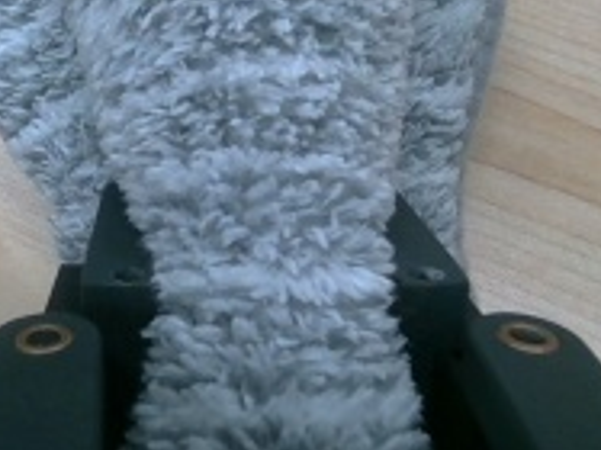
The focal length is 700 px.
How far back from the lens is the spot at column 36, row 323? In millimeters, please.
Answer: About 72 millimeters.
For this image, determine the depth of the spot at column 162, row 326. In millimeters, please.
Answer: About 76 millimeters.
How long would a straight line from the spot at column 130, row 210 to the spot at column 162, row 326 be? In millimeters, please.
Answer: About 15 millimeters.
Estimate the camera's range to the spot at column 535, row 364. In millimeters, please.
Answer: About 73 millimeters.
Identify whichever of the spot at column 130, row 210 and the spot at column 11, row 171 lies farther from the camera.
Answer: The spot at column 11, row 171.
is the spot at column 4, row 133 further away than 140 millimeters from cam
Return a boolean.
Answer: False
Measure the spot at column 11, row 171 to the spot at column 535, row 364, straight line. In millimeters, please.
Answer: About 101 millimeters.
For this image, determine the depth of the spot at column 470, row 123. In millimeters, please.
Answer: About 113 millimeters.
